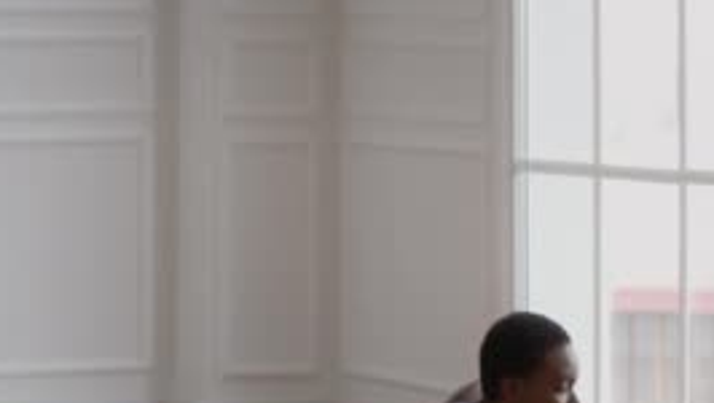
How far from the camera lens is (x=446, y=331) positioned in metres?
8.23

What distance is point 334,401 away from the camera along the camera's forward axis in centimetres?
880

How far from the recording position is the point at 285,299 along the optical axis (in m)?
8.76

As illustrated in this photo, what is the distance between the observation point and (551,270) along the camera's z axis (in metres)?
7.86

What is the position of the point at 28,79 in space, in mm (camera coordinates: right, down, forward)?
(-1014, -377, 8565)

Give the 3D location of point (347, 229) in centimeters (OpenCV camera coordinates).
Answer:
(-3, 9, 874)

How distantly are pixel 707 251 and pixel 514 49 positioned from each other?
38.2 inches

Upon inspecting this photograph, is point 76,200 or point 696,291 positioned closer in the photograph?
point 696,291

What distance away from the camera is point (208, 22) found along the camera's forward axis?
8627 mm

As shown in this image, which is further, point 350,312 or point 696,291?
point 350,312

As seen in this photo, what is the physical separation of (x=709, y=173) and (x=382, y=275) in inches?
61.0

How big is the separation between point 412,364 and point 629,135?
3.97ft

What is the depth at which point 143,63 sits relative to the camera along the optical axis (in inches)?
343

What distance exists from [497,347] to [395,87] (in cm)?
275

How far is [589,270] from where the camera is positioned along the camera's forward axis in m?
7.69

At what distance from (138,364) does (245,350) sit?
0.35m

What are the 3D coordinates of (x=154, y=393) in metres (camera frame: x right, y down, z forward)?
(-0.64, 0.61, 8.78)

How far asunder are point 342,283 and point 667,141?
64.8 inches

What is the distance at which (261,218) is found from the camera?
871 cm

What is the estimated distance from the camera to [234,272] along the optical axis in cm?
870

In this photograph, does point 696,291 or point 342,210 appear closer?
point 696,291
